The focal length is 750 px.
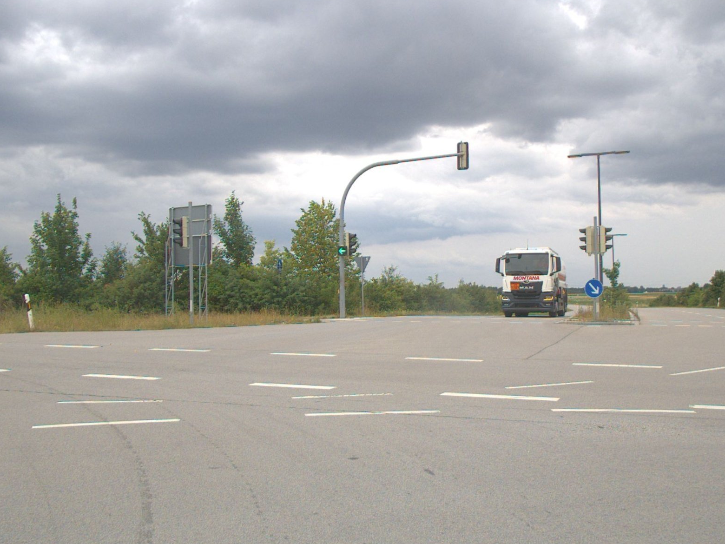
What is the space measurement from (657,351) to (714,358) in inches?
55.5

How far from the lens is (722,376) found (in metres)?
10.8

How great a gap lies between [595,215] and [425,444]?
22299 millimetres

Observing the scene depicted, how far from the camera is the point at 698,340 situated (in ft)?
56.3

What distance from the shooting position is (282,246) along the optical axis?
37.6 metres

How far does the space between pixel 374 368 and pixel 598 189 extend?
22.8m

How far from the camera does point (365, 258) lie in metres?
34.3

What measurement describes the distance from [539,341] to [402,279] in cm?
2718

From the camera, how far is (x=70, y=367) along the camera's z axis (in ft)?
43.6

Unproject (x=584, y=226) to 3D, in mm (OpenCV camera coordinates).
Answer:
(8065, -1571, 27106)

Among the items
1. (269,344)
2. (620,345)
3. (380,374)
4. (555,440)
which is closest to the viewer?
(555,440)

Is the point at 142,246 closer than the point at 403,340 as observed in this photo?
No

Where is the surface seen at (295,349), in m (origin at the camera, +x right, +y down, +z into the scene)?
(-1.41, 1.55, 15.80)

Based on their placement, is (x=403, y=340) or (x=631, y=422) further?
(x=403, y=340)

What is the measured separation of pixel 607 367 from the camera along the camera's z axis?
1209cm

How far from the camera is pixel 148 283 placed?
33.5 meters

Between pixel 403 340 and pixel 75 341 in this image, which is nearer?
pixel 403 340

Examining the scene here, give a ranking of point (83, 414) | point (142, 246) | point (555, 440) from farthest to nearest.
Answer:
point (142, 246) → point (83, 414) → point (555, 440)

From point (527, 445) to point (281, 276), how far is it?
92.0ft

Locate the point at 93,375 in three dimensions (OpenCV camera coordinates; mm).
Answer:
(-4238, 1563, 11881)

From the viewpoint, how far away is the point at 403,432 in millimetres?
7341

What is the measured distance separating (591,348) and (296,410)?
834cm

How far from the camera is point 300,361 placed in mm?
13499
